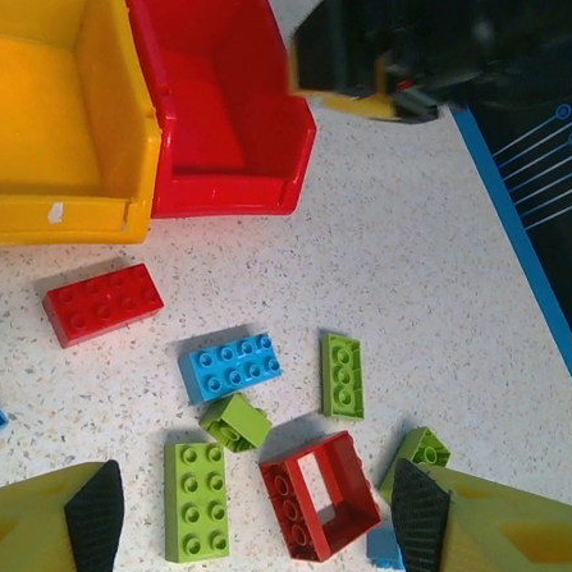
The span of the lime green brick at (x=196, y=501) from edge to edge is 0.036 metres.
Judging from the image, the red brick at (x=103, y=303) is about 0.066 metres long.
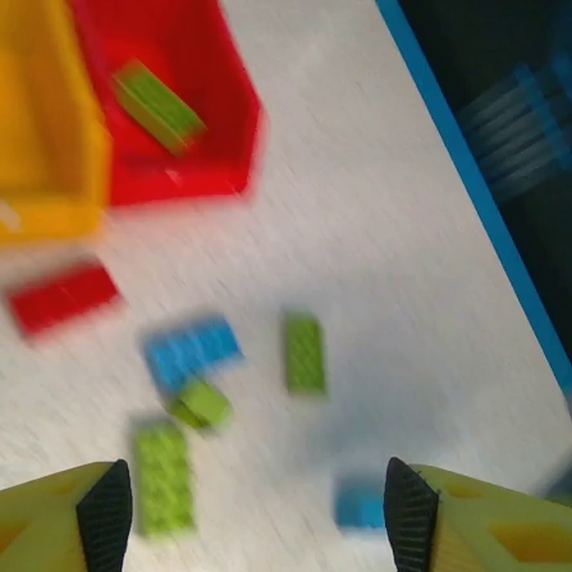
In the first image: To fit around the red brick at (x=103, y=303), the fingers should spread 0.034 metres.
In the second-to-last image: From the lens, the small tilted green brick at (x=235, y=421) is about 0.300 metres away.
